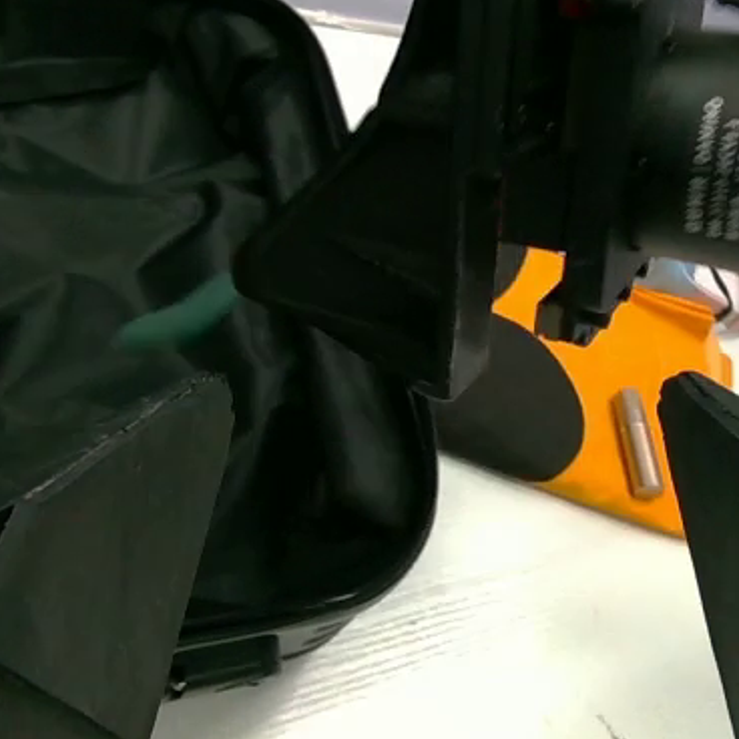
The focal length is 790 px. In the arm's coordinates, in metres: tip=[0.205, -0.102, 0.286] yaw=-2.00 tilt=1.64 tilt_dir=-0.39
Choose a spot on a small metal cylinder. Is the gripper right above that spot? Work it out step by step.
Small metal cylinder: at (637, 442)
Spot straight below the gripper: (228, 697)
Gap right in the picture ≈ 0.240 m
Gap up in the picture ≈ 0.199 m
Picture right, in the arm's axes = (cos(yaw), sin(yaw)) = (cos(-2.00), sin(-2.00)) = (-0.416, -0.909)
Picture up, in the arm's axes = (-sin(yaw), cos(yaw)) = (0.909, -0.416)
Move = gap right · picture right + gap up · picture up = 0.240 · (-0.416, -0.909) + 0.199 · (0.909, -0.416) = (0.081, -0.301) m
New position = tip + move = (0.205, -0.102) + (0.081, -0.301) = (0.286, -0.403) m
Length of the move = √(0.081² + (-0.301)²) = 0.312 m
Lined up (within 0.02 m)? 0.312 ≥ 0.02, so no
